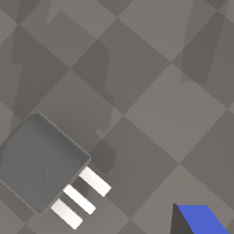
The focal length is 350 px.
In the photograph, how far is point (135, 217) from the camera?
0.184 m

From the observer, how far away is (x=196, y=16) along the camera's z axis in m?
0.207

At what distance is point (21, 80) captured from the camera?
194mm

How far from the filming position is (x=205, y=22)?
207mm

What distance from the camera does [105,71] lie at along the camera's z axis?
0.651 ft

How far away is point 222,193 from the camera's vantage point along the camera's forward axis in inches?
7.46

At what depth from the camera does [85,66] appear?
198mm
